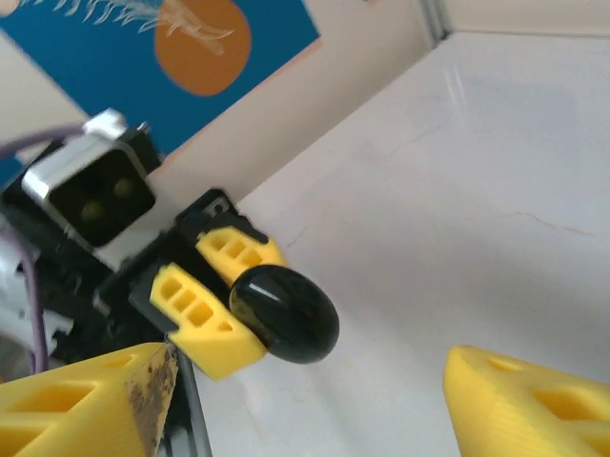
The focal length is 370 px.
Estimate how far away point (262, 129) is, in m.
0.727
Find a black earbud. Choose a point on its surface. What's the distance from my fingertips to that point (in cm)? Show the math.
Where the fingertips would meet: at (308, 362), depth ≈ 9.4 cm
Black earbud: at (282, 307), depth ≈ 14.1 cm
Ahead = object depth - fingertip depth = 14.1 - 9.4 = 4.7 cm
Right of the fingertips ≈ -0.9 cm
Down from the fingertips ≈ -0.4 cm
Total distance = √(ahead² + right² + down²) = √(4.7² + (-0.9)² + (-0.4)²) = 4.8 cm
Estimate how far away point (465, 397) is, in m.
0.081
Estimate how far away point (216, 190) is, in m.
0.235
